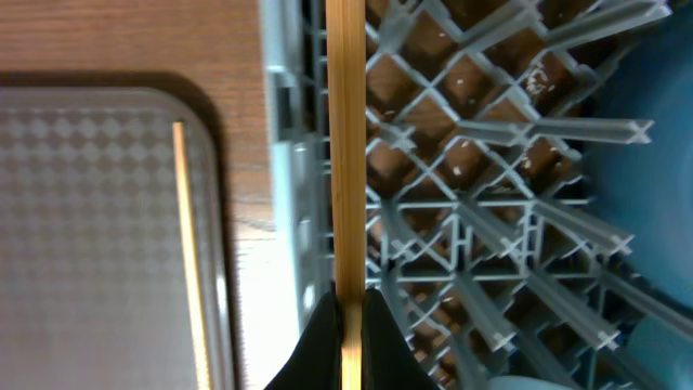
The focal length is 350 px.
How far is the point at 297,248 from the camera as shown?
0.169 meters

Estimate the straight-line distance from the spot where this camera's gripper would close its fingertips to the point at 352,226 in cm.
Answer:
2.9

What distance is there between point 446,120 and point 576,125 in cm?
7.6

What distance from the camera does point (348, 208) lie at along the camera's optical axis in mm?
84

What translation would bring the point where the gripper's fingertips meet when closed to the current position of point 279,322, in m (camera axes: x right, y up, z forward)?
(-0.051, -0.069, 0.188)

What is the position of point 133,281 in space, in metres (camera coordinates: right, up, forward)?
(-0.166, -0.070, 0.277)

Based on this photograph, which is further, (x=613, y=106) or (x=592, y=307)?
(x=592, y=307)

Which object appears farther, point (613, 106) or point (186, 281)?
point (186, 281)

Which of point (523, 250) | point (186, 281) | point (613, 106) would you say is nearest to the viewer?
point (613, 106)

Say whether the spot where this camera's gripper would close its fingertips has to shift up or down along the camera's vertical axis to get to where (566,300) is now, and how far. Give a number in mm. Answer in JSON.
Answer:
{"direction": "down", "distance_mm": 30}

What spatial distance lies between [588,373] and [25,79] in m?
0.464

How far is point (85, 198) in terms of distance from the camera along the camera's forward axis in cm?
26.3

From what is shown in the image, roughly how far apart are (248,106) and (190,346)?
20.0cm

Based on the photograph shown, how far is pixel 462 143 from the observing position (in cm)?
24.2

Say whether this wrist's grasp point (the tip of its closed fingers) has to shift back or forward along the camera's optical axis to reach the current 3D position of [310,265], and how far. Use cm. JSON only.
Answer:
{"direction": "forward", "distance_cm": 10.8}

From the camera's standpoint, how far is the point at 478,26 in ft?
0.650

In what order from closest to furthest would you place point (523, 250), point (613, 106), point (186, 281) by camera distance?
point (613, 106)
point (523, 250)
point (186, 281)

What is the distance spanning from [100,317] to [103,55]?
0.205 m

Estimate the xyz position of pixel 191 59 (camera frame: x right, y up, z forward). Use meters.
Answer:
(-0.105, 0.093, 0.242)

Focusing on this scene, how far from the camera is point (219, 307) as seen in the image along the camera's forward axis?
27.9 centimetres

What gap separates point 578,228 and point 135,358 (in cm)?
34.1

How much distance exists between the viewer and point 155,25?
0.779 ft

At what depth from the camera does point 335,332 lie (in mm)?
73

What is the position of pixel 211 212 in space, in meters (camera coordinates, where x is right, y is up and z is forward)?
(-0.098, -0.015, 0.262)

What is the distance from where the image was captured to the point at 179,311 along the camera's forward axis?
0.922 ft

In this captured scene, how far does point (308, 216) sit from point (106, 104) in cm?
17.4
